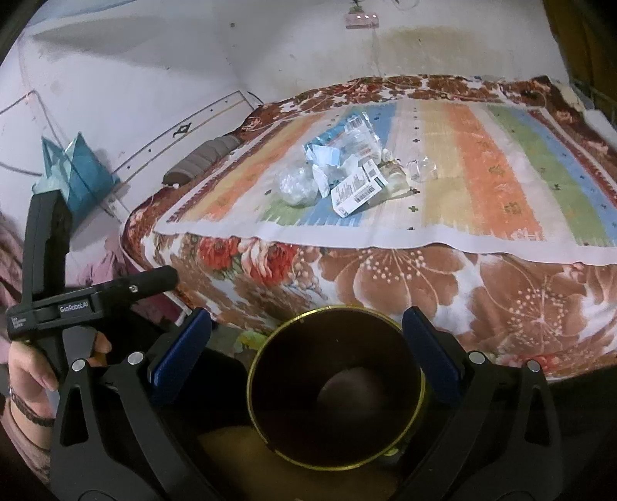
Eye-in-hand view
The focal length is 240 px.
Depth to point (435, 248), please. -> 0.283 meters
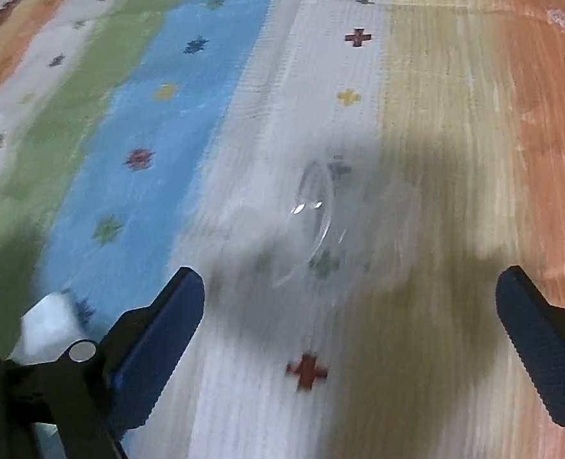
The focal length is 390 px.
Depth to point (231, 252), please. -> 0.219 meters
